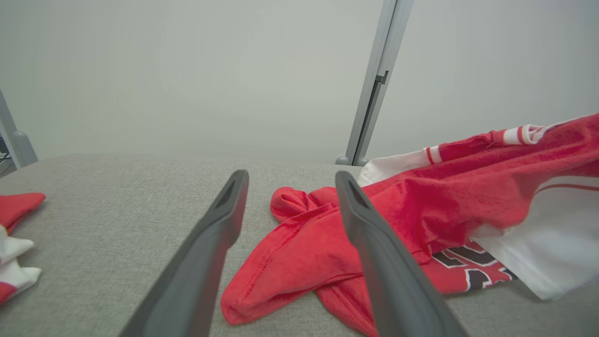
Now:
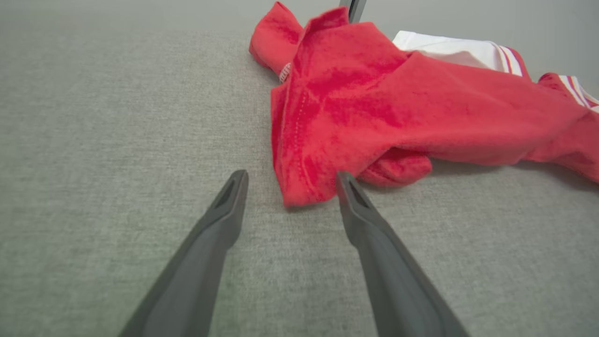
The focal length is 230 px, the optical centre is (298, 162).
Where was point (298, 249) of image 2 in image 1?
out of view
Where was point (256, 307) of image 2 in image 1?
out of view
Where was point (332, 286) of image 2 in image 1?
out of view
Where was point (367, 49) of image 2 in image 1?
hidden
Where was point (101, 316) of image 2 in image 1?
out of view
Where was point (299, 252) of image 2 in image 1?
out of view
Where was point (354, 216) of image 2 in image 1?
on the gripper
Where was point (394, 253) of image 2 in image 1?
on the gripper
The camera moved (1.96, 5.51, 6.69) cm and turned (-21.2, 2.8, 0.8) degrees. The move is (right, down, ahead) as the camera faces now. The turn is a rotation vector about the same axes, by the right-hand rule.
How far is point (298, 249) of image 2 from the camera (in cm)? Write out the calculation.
Match in image 1: out of view, so can't triangulate
Estimated depth ≈ 10.4 cm
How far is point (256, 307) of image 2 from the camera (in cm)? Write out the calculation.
Match in image 1: out of view, so can't triangulate
Estimated depth ≈ 8.9 cm
